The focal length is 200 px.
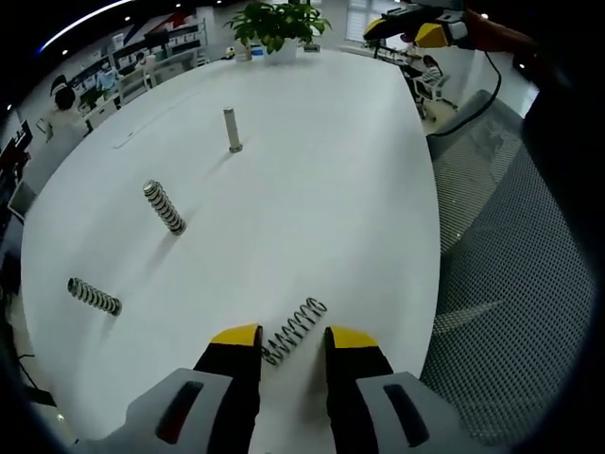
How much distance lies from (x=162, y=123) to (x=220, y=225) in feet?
1.13

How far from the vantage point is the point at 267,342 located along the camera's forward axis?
11.8cm

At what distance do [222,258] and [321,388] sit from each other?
0.12 metres

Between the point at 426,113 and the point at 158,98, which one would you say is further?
the point at 426,113

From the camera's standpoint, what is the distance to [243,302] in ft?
0.43

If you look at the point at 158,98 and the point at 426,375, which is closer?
the point at 426,375

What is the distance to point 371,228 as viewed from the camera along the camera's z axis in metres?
0.17

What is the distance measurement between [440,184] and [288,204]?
21.3 cm

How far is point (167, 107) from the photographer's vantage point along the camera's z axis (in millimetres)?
362

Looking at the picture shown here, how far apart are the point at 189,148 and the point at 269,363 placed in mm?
275

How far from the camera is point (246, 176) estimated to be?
0.651 ft

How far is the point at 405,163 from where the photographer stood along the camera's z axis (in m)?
0.22

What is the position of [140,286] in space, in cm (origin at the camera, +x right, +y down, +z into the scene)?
(-13.8, 4.4, 13.1)

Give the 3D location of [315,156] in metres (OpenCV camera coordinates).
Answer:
(0.020, -0.092, 0.218)

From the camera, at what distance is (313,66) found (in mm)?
562

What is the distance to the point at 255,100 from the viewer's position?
0.32m

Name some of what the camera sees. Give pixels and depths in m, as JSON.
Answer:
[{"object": "loose spring", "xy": [297, 327], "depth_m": 0.124}]

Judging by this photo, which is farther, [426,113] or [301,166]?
[426,113]
